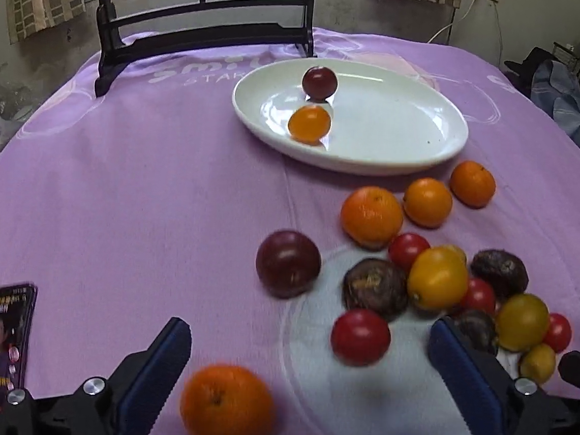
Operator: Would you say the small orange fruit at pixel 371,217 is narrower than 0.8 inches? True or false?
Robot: false
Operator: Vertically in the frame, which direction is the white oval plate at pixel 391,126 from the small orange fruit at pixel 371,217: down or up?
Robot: up
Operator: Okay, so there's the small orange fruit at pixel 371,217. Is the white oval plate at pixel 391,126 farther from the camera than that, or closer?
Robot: farther
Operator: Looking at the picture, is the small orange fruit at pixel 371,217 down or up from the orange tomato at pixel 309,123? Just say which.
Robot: down
